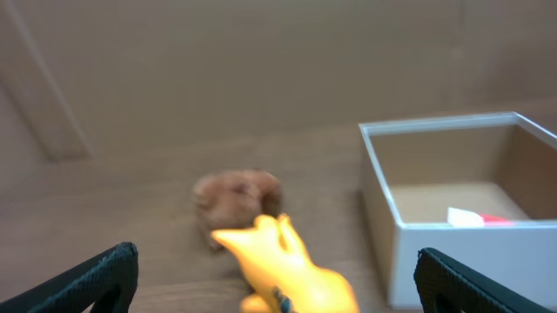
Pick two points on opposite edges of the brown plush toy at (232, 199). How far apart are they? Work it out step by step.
True size ≈ 10.6 cm
Edge pixels: (198, 219), (275, 177)
Apparent size = sqrt((275 - 198)^2 + (219 - 177)^2) = 88 px
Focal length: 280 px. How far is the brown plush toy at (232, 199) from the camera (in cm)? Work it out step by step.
Depth = focal length * true size / apparent size = 280 * 10.6 / 88 = 33.7 cm
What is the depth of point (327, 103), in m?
0.608
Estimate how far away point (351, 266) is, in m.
0.301
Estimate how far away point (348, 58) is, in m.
0.561
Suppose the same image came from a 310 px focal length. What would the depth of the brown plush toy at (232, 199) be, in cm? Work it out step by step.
Depth = focal length * true size / apparent size = 310 * 10.6 / 88 = 37.3 cm
